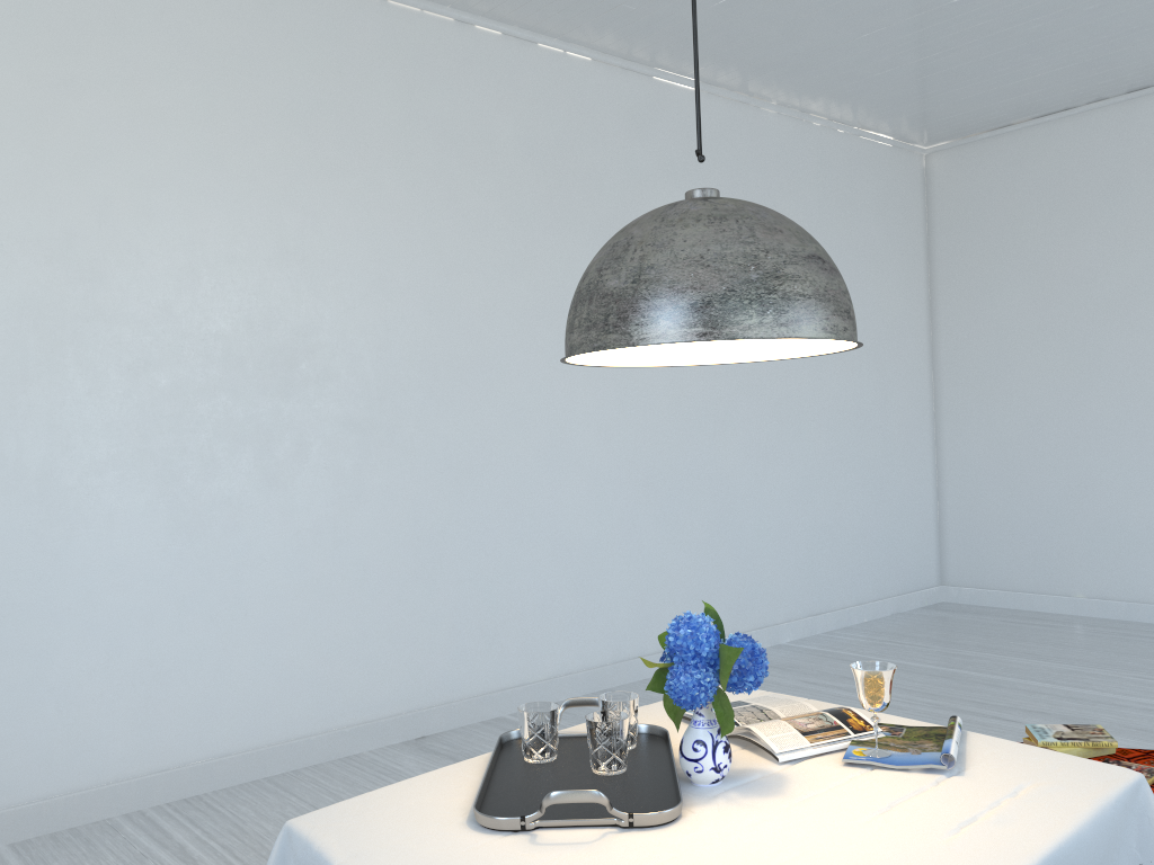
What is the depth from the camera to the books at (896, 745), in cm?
221.9
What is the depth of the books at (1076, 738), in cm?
260.7
